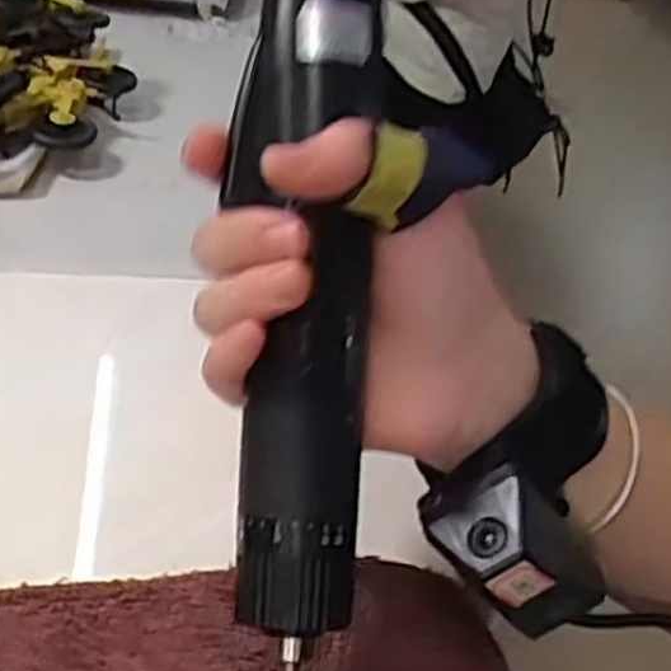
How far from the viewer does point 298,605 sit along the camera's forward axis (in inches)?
10.33

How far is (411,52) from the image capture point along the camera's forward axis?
1.088 metres

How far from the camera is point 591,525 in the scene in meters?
0.329

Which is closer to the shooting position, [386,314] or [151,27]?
[386,314]

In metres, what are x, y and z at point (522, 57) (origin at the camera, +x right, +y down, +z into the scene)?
(0.254, -0.377, 1.332)

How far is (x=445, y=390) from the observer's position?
292mm

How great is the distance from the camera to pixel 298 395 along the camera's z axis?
10.93 inches

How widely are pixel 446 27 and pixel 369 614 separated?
0.971 m

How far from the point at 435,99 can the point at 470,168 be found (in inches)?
8.25

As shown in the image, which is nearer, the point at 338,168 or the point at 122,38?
the point at 338,168

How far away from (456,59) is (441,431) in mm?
995

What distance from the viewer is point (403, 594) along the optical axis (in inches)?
12.55

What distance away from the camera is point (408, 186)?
268 millimetres

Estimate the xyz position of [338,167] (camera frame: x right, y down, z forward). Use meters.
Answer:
(0.001, -0.045, 0.259)

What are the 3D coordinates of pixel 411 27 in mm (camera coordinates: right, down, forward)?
(84, -342, 1083)

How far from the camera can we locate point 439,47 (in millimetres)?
1157

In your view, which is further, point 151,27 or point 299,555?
point 151,27

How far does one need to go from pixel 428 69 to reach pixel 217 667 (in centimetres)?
96.0

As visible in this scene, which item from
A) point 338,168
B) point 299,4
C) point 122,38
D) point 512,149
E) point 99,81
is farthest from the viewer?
point 512,149

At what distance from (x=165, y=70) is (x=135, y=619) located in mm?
456

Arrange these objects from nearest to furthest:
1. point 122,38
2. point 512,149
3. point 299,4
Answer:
point 299,4 < point 122,38 < point 512,149

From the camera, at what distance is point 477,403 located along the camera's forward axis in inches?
11.62

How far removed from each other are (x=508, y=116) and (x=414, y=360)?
115.5cm
